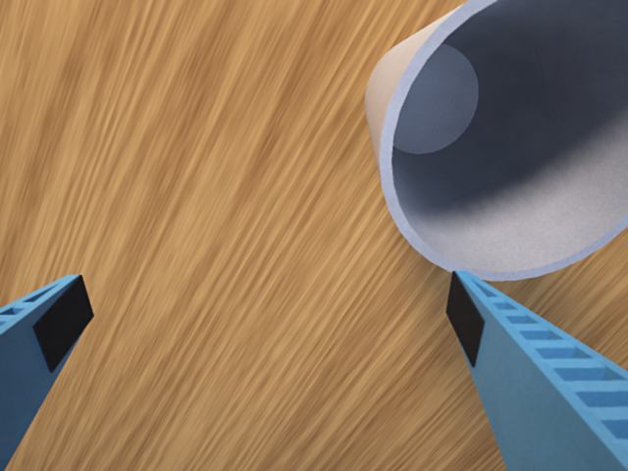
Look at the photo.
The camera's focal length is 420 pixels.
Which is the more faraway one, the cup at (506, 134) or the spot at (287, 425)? Measured from the camera, the farther of the cup at (506, 134) and the spot at (287, 425) is the spot at (287, 425).
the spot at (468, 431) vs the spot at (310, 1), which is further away Comparing the spot at (468, 431) with the spot at (310, 1), the object at greater depth is the spot at (468, 431).
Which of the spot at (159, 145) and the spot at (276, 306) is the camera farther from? Seen from the camera, of the spot at (159, 145) and the spot at (276, 306) the further one is the spot at (276, 306).
